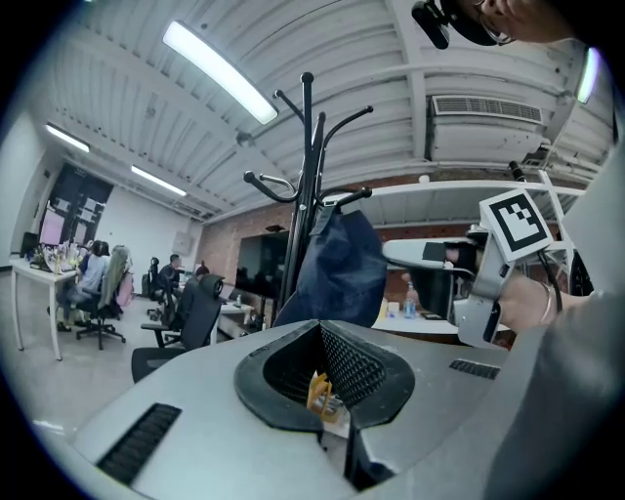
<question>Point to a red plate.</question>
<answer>Not in view.</answer>
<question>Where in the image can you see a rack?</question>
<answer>column 306, row 145</answer>
